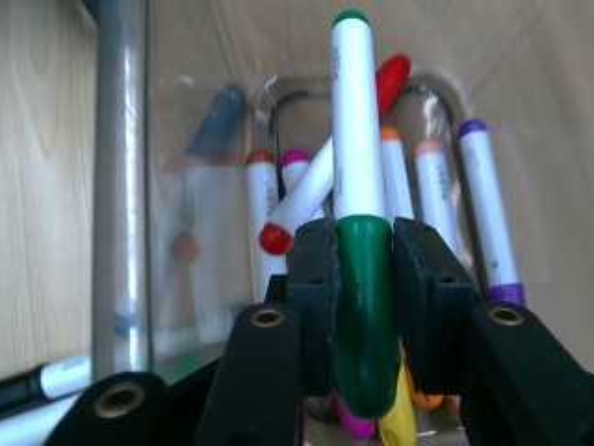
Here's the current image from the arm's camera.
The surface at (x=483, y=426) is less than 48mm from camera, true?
Nope
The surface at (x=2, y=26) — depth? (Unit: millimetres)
About 236mm
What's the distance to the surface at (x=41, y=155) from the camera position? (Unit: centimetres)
About 21.8cm
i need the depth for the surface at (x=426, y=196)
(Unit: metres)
About 0.192m
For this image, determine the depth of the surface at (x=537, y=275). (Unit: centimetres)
About 20.3cm
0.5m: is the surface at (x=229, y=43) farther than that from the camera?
Nope
